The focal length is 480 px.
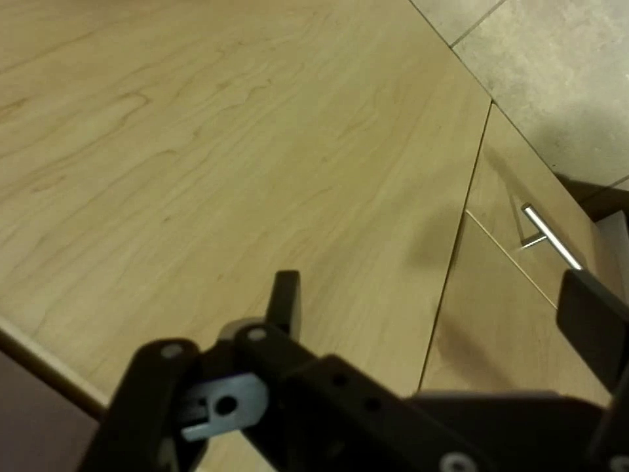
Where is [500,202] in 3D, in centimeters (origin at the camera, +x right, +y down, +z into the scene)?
(20.4, -3.6, 51.8)

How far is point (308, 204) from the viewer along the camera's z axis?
319 mm

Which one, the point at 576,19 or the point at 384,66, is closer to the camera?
the point at 384,66

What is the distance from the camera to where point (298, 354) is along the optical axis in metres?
0.11

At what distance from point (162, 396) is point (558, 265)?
536 mm

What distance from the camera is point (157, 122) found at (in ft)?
0.89

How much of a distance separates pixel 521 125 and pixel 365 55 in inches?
16.08

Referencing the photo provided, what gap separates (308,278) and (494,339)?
0.19 m

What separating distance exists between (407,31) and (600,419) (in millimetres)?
591

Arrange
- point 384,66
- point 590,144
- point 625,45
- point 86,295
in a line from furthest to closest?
point 590,144 → point 625,45 → point 384,66 → point 86,295

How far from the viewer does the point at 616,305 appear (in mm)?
126

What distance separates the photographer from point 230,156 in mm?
295

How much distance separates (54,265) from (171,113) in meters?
0.12

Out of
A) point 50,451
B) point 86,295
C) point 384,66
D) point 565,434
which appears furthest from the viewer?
point 384,66

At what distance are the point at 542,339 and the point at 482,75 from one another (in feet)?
1.61

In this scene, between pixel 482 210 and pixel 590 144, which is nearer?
pixel 482 210

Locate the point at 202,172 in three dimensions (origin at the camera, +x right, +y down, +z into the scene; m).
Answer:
(-0.062, -0.035, 0.273)

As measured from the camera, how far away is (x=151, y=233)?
0.23 metres

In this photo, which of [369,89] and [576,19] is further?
[576,19]

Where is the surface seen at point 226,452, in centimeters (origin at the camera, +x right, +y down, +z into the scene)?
(-3.7, 9.0, 20.3)

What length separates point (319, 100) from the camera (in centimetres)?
39.3

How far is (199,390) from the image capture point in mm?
110

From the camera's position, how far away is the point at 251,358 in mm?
109
